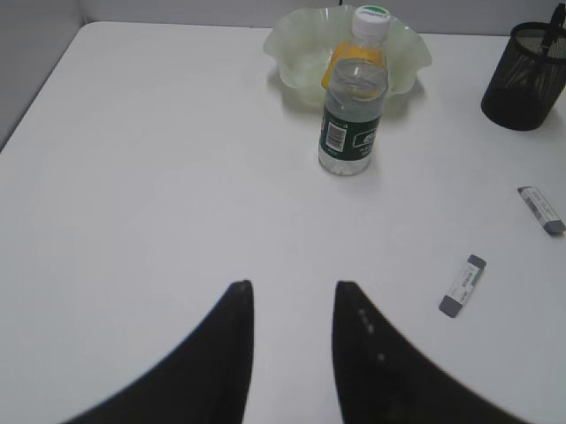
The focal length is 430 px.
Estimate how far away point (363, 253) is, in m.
0.410
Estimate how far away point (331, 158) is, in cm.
46.0
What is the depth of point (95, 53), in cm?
61.7
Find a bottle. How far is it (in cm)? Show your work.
Location: (356, 90)
Opposite edges: (328, 87), (385, 93)
Size in the image = √((385 − 328)² + (93 − 87)²) = 57 px
True size ≈ 5.4 cm
Depth = focal length × true size / size in the image = 430 × 5.4 / 57 = 40.7 cm
